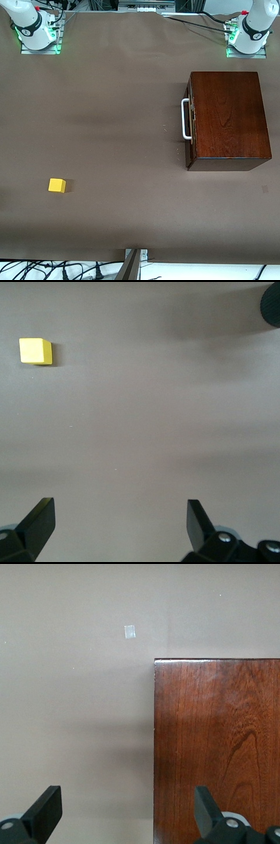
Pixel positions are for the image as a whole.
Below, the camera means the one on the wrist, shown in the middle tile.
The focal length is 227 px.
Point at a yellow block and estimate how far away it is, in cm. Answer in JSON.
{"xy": [35, 350], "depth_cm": 46.7}
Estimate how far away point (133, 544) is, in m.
0.60
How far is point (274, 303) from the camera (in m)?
0.44
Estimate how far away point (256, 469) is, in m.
0.56
